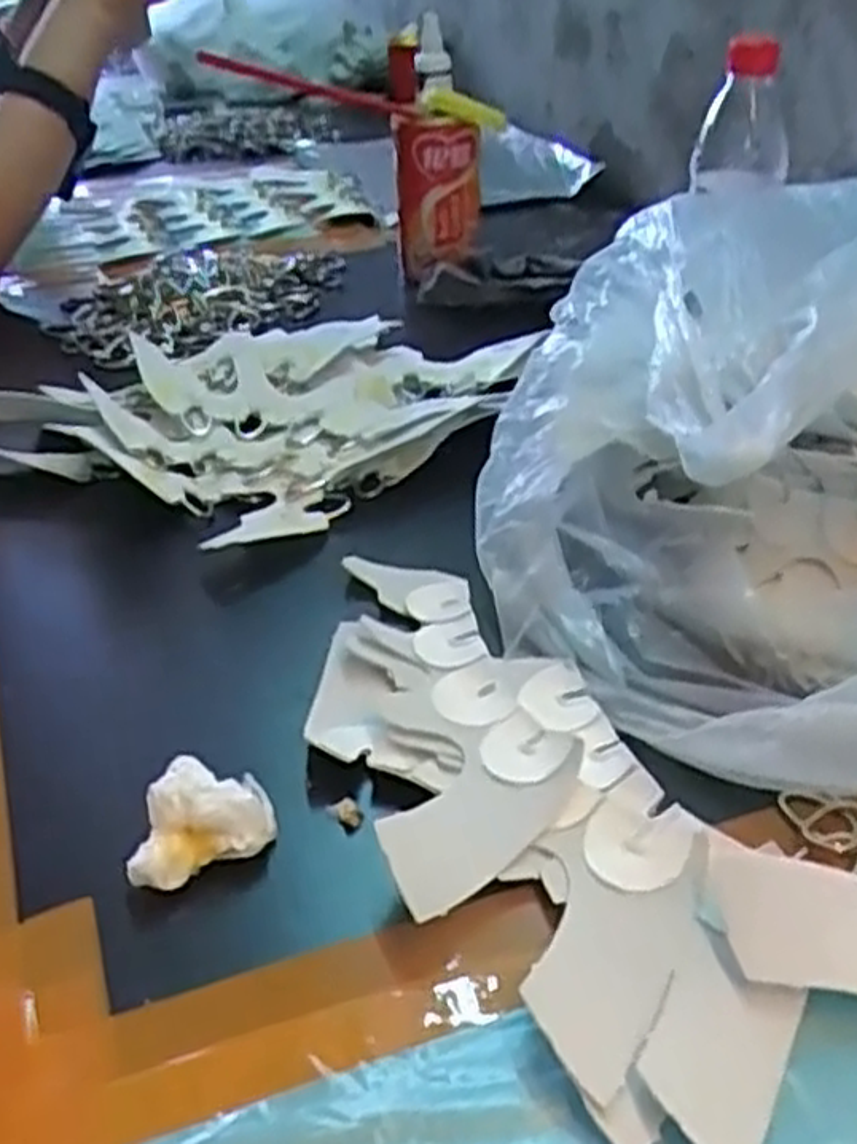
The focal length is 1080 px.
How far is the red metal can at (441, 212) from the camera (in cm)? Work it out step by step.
Endpoints: (413, 119), (416, 285)
Real size ≈ 12.4 cm
Apparent size = √((416 − 413)² + (285 − 119)²) = 166 px
Depth = focal length × real size / apparent size = 1080 × 12.4 / 166 = 80.7 cm
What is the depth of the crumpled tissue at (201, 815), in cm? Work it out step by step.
Endpoints: (148, 821), (277, 822)
Real size ≈ 4.4 cm
Apparent size = √((277 − 148)² + (822 − 821)²) = 129 px
Depth = focal length × real size / apparent size = 1080 × 4.4 / 129 = 36.8 cm
